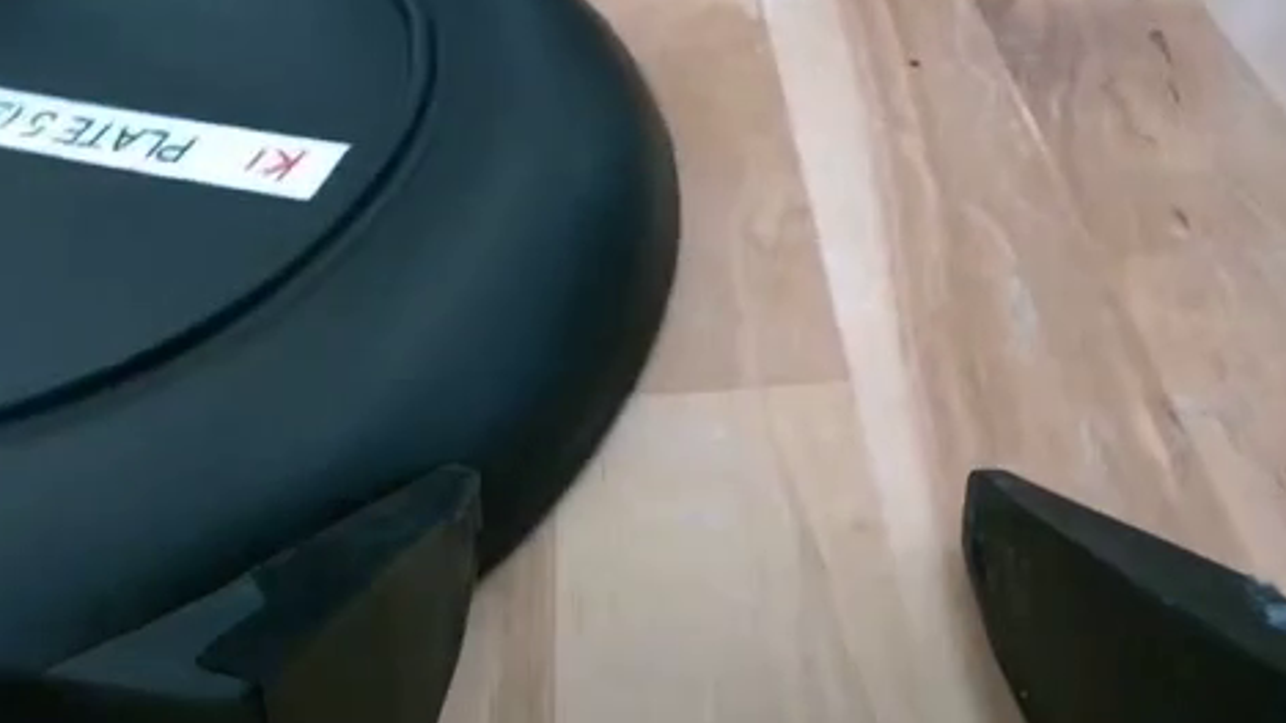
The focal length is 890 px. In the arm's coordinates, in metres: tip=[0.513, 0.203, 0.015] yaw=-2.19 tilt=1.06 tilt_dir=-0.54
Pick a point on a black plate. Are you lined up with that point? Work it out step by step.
Black plate: at (168, 257)
Where the gripper would land if lowered straight down: (731, 537)
Gap right in the picture ≈ -0.068 m
Gap up in the picture ≈ 0.025 m
Picture right, in the arm's axes = (cos(yaw), sin(yaw)) = (cos(-2.19), sin(-2.19)) = (-0.580, -0.814)
Picture up, in the arm's axes = (-sin(yaw), cos(yaw)) = (0.814, -0.580)
Move = gap right · picture right + gap up · picture up = -0.068 · (-0.580, -0.814) + 0.025 · (0.814, -0.580) = (0.060, 0.041) m
New position = tip + move = (0.513, 0.203) + (0.060, 0.041) = (0.573, 0.244) m
Distance to move = √(0.060² + 0.041²) = 0.073 m
Lined up (within 0.02 m)? 0.073 ≥ 0.02, so no
